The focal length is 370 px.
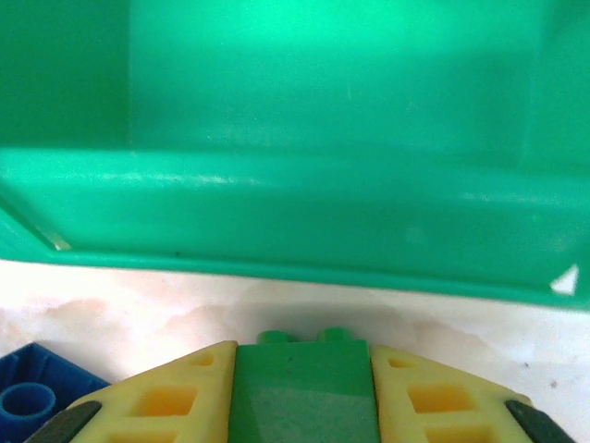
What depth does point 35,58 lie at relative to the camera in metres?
0.066

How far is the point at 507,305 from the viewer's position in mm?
90

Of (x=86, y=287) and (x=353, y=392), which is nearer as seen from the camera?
(x=353, y=392)

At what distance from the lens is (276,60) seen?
0.292ft

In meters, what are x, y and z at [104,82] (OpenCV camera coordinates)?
(-0.044, -0.032, 0.084)

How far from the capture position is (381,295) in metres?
0.095

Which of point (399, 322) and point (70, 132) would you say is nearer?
point (70, 132)

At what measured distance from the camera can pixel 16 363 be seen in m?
0.104

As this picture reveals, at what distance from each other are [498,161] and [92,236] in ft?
0.284

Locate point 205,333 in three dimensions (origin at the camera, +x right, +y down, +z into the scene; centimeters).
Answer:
(-2.6, 3.2, 10.4)

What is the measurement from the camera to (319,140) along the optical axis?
9.0 cm

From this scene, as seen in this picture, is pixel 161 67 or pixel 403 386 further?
pixel 161 67

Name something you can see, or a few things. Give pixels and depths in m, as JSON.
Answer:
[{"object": "green brick", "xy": [300, 402], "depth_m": 0.075}, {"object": "green bin", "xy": [295, 194], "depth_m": 0.051}]

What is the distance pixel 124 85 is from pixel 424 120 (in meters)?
0.074

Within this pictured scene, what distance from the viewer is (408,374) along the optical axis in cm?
7.3

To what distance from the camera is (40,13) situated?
67mm

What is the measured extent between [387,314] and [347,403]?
1.12 inches

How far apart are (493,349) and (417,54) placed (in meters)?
0.075
